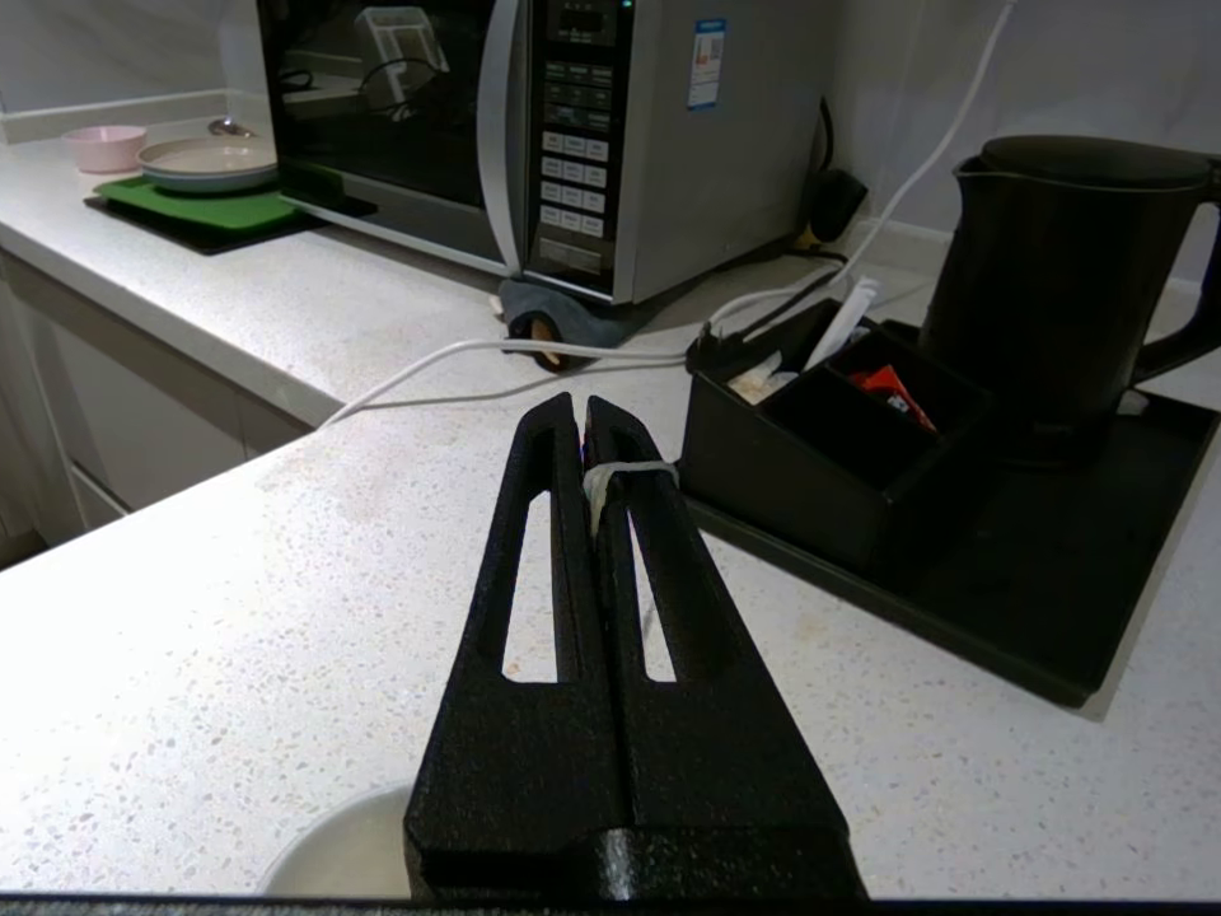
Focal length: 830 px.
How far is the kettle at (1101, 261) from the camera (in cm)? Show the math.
Actual span ≈ 19.4 cm
Endpoints: (1058, 464), (1126, 143)
Span in pixels = √((1126 − 1058)² + (464 − 143)²) = 328 px
Depth = focal length × actual span ÷ span in pixels = 830 × 19.4 ÷ 328 = 49.1 cm
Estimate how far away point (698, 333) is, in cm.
64.9
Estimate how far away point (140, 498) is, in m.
1.11
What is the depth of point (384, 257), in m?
0.88
